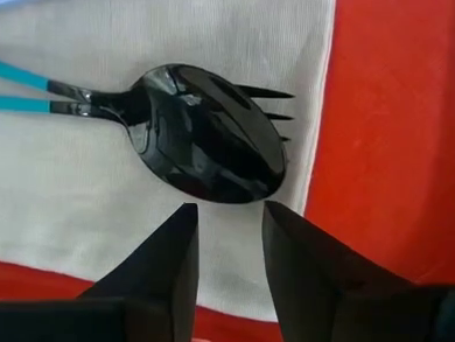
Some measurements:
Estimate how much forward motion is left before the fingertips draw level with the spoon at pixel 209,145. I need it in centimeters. 2.1 cm.
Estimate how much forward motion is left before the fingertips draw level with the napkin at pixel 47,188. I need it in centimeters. 4.2 cm.
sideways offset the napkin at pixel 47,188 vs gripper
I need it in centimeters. 6.9 cm to the left.
